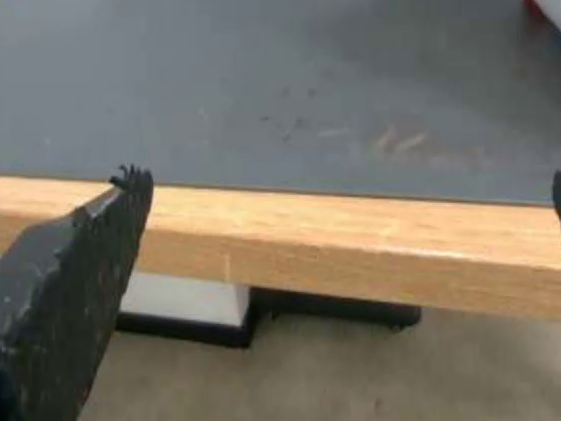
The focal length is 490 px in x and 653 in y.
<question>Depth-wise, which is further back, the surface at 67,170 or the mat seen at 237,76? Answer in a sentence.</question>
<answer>As for the surface at 67,170 and the mat seen at 237,76, the farther away is the mat seen at 237,76.</answer>
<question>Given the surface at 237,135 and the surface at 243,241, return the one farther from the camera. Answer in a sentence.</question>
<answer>Of the surface at 237,135 and the surface at 243,241, the camera is farther from the surface at 237,135.</answer>
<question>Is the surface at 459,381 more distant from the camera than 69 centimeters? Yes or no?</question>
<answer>Yes</answer>
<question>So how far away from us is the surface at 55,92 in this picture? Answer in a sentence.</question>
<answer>In this image, the depth of the surface at 55,92 is roughly 37.2 centimeters.</answer>
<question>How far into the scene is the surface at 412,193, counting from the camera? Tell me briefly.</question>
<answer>The surface at 412,193 is at a depth of 23.1 centimeters.</answer>
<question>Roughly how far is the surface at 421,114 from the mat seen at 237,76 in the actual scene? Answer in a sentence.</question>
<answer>A string stretched from the surface at 421,114 to the mat seen at 237,76 would measure 13.8 centimeters.</answer>
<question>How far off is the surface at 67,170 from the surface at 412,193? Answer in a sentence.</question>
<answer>From the surface at 412,193 to the surface at 67,170 it is 19.2 centimeters.</answer>
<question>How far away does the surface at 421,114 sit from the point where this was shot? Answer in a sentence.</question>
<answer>From where the picture was taken, the surface at 421,114 is about 28.6 centimeters away.</answer>
